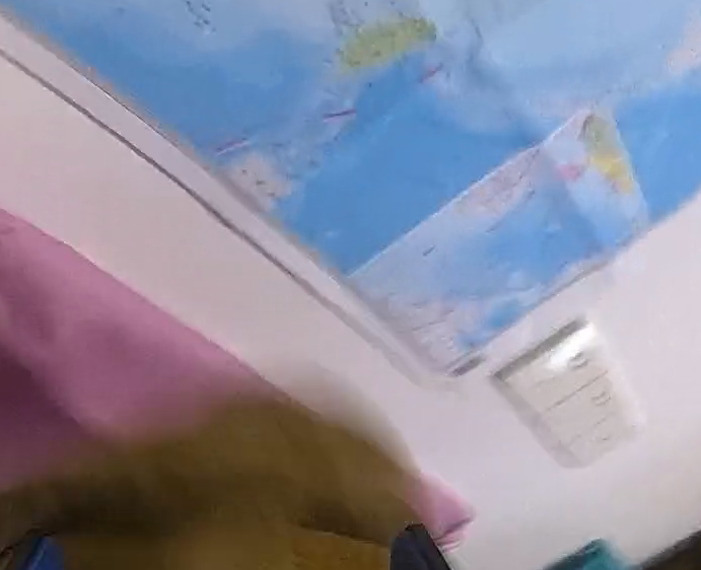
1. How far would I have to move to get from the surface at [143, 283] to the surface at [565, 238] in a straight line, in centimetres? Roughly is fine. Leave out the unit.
26
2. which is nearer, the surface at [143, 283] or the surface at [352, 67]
surface at [352, 67]
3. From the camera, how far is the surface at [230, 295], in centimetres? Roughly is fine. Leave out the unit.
35
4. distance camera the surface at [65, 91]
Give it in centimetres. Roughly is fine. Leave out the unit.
24
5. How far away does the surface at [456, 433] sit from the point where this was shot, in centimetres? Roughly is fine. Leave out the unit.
51
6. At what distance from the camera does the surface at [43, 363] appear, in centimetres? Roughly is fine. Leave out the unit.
31
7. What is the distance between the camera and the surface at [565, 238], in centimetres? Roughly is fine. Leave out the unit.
38
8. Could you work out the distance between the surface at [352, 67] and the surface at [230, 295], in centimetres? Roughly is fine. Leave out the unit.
15
